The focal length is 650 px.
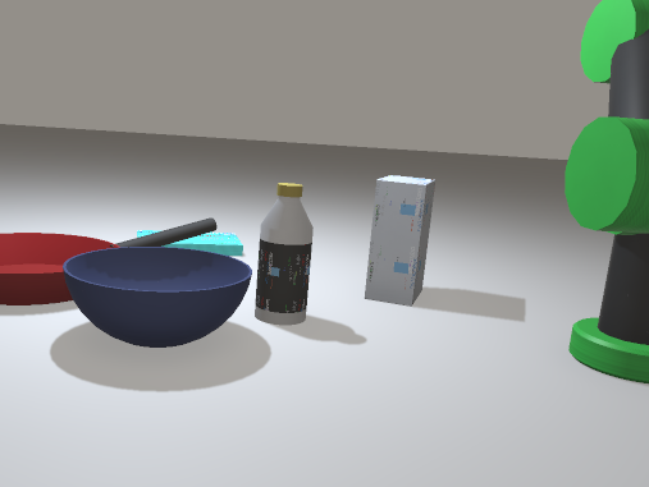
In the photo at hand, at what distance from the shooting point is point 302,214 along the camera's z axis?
76.1 centimetres

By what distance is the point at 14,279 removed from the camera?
2.371 ft

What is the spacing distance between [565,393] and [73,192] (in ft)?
4.57

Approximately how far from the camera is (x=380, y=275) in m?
0.90

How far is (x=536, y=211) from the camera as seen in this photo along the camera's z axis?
2105 millimetres

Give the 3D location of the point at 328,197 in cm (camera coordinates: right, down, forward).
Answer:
(1.1, -14.3, 201.6)

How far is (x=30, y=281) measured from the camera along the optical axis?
73.1 cm

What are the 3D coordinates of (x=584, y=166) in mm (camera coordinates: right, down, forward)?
(222, -66, 569)

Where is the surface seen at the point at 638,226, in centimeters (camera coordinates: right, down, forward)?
(25.3, -1.3, 53.9)

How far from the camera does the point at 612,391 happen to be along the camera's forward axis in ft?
2.16

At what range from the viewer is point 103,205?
1513 mm

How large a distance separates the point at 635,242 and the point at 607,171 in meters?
0.19

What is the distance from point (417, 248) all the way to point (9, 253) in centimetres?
57.8

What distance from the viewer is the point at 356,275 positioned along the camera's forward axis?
41.14 inches

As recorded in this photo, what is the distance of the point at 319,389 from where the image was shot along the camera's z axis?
0.60m

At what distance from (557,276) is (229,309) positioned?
721 millimetres
